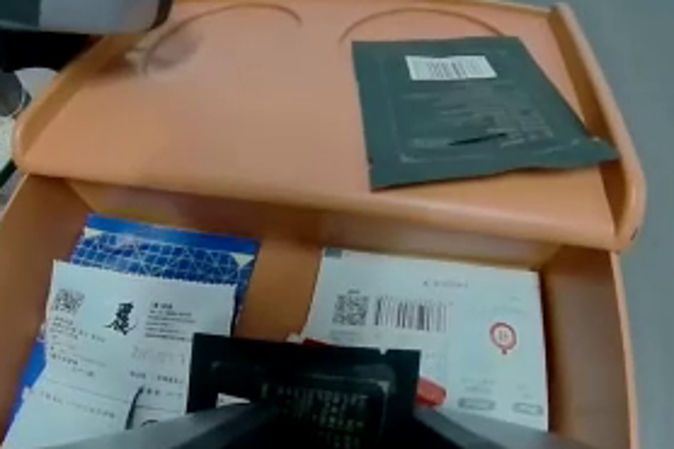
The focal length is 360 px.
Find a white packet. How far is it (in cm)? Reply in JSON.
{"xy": [430, 333], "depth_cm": 13.7}
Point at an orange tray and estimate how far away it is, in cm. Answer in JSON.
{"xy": [233, 91], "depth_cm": 14.0}
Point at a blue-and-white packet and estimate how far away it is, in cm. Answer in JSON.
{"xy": [129, 319], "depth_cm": 14.0}
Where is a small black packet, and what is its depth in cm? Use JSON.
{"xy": [333, 440], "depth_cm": 9.8}
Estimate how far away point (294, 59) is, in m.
0.150
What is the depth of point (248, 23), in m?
0.173
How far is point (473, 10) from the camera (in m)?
0.166
